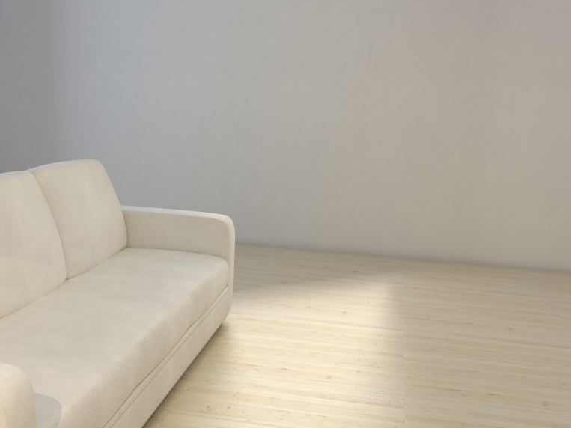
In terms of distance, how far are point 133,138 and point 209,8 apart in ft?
3.91

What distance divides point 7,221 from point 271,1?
3113 mm

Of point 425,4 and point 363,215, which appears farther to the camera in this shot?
point 363,215

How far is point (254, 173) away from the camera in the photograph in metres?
5.22

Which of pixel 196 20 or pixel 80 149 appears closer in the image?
pixel 196 20

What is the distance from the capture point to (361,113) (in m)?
5.00

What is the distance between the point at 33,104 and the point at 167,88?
118 cm

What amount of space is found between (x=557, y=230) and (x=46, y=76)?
4.15 meters

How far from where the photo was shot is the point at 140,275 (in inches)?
117

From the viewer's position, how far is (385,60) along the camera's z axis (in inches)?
193

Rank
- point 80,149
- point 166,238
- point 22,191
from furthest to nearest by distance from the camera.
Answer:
1. point 80,149
2. point 166,238
3. point 22,191

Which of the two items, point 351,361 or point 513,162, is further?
point 513,162

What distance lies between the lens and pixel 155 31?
515cm

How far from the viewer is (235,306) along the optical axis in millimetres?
3804

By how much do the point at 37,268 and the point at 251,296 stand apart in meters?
1.62

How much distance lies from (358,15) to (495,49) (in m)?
1.01

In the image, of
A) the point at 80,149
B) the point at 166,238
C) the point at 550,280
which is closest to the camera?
the point at 166,238

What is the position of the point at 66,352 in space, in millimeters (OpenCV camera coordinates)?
(-698, 443, 2099)

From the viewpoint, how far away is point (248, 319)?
11.8ft

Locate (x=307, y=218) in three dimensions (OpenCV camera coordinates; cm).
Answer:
(17, 3, 521)

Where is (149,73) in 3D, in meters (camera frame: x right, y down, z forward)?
(-1.08, -1.11, 5.22)

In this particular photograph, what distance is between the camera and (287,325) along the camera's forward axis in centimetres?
355

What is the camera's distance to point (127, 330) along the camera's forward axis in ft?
7.69
